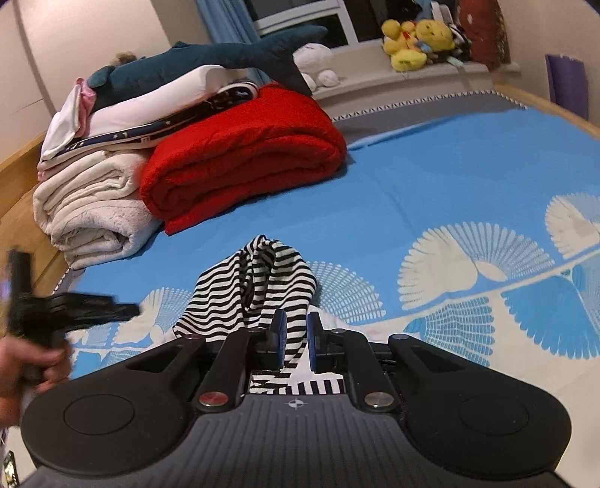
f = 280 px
estimated depth of the surface at (372, 48) - 144 centimeters
the thick folded red blanket at (244, 158) z-depth - 64 centimeters
nearer to lens (the surface at (188, 234) / the surface at (526, 194)) - The surface at (526, 194)
camera-to-surface at (417, 333) distance - 33 centimeters
measured depth of the surface at (298, 171) - 70 centimeters
the surface at (246, 92) depth estimate - 67 centimeters
straight-line distance the thick folded red blanket at (244, 158) to the surface at (298, 171) - 14 centimeters
range to the surface at (155, 75) - 68 centimeters
